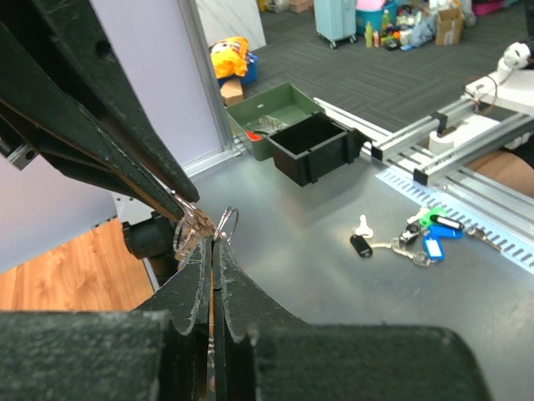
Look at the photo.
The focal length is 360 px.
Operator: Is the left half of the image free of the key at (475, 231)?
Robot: yes
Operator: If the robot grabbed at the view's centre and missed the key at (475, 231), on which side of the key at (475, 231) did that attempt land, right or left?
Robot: left
